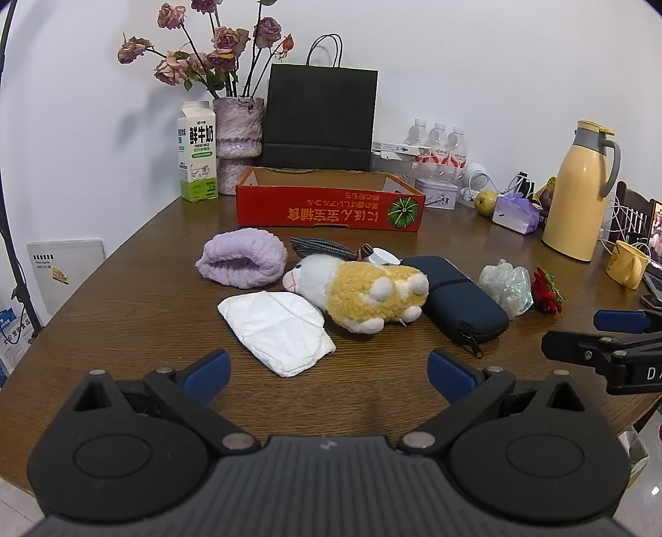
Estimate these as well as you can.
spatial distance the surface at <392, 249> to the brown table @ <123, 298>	37.2 centimeters
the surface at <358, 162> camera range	68.9 centimeters
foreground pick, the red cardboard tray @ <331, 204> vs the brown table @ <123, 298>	The brown table
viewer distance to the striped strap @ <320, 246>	30.3 centimeters
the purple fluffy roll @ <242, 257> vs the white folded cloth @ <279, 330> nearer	The white folded cloth
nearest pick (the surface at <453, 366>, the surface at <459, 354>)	The surface at <453, 366>
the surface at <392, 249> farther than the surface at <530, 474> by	41.9 centimeters
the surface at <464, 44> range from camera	64.7 centimeters
